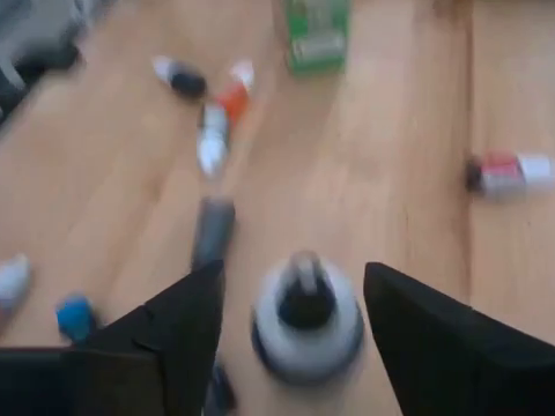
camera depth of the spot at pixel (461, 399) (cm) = 6
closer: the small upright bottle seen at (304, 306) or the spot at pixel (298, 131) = small upright bottle seen at (304, 306)
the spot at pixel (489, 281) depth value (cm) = 19
